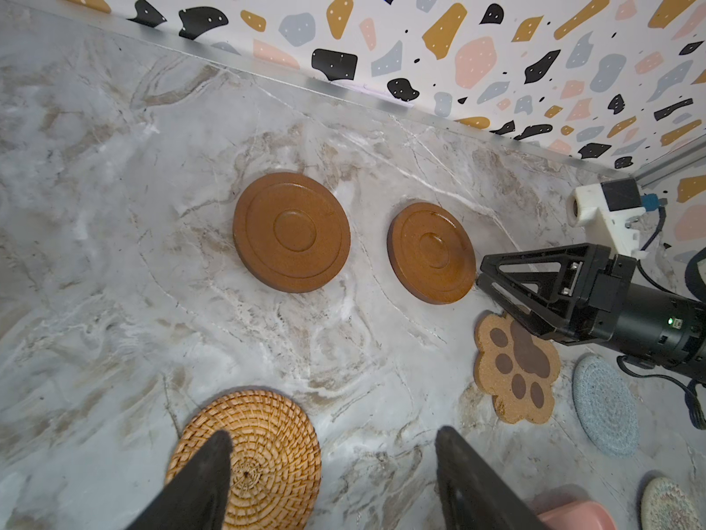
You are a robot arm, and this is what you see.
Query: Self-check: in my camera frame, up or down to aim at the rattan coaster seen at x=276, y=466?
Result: down
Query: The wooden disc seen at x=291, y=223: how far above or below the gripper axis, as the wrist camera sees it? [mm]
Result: 4 up
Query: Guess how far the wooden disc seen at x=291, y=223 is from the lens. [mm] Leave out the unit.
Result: 274
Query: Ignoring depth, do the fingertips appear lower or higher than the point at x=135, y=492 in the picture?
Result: higher
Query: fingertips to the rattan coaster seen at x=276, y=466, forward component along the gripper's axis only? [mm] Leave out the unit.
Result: 72
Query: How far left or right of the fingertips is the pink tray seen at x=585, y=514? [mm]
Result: 255 right
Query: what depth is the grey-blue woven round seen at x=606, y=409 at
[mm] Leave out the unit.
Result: 355
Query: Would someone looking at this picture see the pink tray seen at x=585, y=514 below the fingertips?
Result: yes
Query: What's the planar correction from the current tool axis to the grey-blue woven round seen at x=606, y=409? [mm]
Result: 328 right / 205 down
